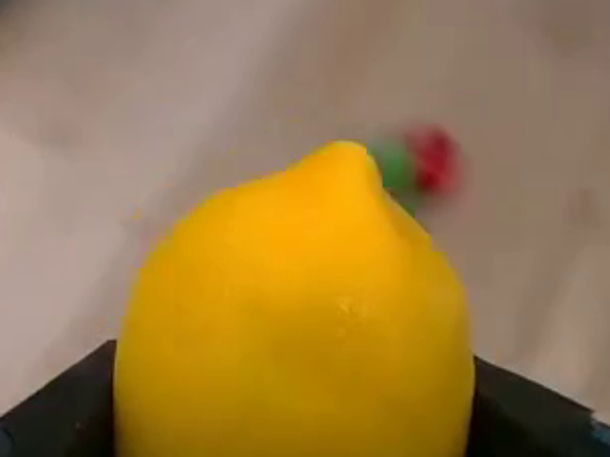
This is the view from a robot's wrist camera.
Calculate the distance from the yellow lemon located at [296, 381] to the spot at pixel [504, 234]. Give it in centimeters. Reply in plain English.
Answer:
It comes to 30.4 cm.
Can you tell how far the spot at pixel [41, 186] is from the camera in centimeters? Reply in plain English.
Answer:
It's 25.9 cm away.
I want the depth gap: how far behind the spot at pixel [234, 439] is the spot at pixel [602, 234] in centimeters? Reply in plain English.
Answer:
It's 31.6 cm farther away.
